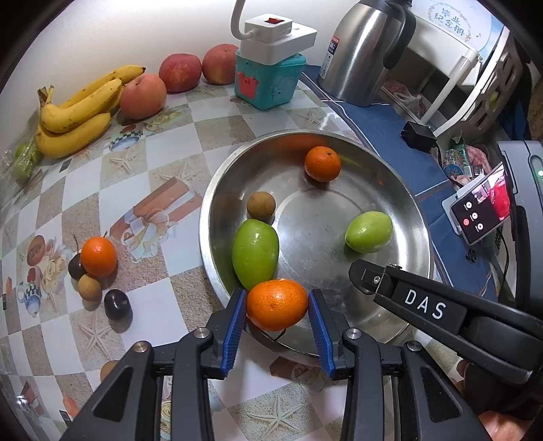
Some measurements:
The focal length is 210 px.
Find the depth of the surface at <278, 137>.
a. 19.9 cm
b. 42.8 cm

a

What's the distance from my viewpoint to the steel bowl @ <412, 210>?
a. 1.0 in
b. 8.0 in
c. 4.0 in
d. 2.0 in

b

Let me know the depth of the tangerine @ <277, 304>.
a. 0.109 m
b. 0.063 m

a

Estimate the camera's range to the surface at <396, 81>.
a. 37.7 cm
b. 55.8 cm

a

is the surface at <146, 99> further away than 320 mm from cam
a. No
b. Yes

a

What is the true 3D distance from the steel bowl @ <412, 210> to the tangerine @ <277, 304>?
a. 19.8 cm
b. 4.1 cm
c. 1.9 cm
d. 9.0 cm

a

